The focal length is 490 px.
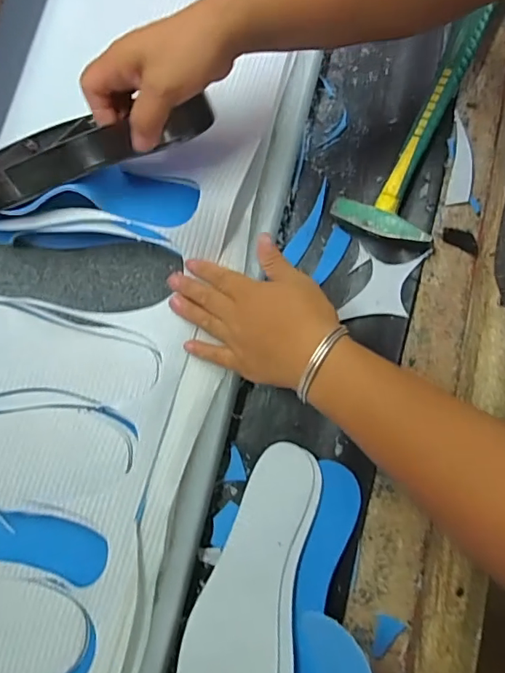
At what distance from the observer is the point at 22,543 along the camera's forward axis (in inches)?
18.09

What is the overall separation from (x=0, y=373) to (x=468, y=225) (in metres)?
0.46

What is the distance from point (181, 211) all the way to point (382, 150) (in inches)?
8.38

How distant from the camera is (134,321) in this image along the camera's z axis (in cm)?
45.6

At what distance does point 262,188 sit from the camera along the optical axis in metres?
0.45

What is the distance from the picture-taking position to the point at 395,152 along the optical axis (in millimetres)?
468

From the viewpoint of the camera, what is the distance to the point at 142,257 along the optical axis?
474 millimetres

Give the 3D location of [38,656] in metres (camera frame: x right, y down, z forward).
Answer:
(-0.175, 0.262, 0.445)

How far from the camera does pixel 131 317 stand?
0.46 meters

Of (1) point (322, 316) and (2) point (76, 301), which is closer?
(1) point (322, 316)

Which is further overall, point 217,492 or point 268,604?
point 217,492

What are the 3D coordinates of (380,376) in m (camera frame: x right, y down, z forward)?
(0.093, 0.027, 0.346)

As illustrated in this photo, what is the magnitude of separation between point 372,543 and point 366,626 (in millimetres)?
66

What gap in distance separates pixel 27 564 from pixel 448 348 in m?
0.42

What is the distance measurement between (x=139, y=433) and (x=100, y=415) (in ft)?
0.14

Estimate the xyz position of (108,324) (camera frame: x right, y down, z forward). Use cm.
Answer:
(-13.0, -1.4, 45.7)

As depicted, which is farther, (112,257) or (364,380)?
(112,257)

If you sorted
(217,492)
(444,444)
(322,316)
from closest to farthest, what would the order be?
(444,444) → (322,316) → (217,492)

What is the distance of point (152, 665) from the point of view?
0.44m

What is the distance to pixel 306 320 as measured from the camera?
37.1 centimetres

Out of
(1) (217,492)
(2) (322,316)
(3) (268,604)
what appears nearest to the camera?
(2) (322,316)

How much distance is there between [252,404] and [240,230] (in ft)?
0.55

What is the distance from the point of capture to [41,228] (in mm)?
447
